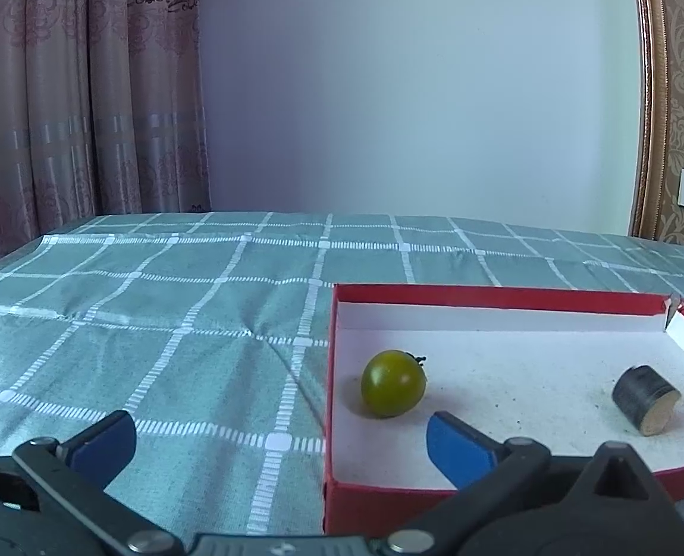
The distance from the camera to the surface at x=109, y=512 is 0.060 metres.
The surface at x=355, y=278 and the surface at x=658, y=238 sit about 0.936 metres from each other.
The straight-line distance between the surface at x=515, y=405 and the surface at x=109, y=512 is 0.236 metres.
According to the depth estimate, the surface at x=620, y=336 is 0.323 metres from the camera.
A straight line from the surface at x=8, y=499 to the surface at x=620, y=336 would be 0.404 metres long.
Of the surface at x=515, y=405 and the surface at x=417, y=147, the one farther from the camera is the surface at x=417, y=147.
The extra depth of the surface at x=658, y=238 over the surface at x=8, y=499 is 0.839 metres.
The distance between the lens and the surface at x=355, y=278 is 0.422 metres.
